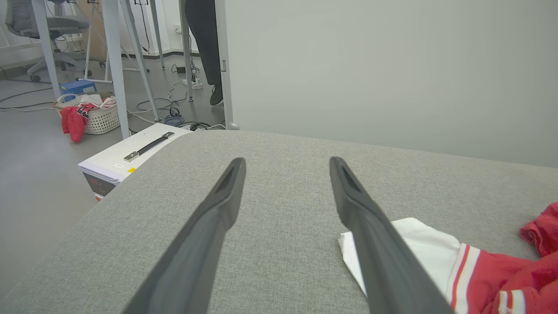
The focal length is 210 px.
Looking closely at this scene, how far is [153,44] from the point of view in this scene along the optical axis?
2492mm

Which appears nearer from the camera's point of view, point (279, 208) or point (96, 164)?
point (279, 208)

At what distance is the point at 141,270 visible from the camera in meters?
0.215

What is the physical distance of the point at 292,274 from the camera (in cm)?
21.5

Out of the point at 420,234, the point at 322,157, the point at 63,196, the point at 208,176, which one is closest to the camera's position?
the point at 420,234

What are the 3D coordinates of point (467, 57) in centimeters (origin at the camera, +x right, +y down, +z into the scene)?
(48.1, -23.1, 51.8)

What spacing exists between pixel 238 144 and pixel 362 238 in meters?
0.375

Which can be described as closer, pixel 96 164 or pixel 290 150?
pixel 290 150

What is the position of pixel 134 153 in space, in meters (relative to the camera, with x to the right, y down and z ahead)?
(-0.476, 0.015, 0.699)

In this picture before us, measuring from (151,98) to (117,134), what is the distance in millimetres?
273

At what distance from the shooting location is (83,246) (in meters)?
0.241

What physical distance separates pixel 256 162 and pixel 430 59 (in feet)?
1.734

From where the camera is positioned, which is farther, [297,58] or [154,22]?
[154,22]

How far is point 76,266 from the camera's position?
0.219 metres

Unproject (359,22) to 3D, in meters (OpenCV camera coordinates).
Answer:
(0.206, -0.318, 0.527)

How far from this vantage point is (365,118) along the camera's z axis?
2.145 ft

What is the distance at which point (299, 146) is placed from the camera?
0.429 m

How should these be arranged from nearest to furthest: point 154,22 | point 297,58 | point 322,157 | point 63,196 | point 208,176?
1. point 208,176
2. point 322,157
3. point 297,58
4. point 63,196
5. point 154,22

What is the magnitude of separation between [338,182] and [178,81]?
7.224ft

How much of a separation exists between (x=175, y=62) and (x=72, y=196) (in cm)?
217.9

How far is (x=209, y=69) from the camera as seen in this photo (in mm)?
1337

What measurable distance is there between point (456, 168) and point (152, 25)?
301.7 cm

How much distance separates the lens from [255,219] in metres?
0.269
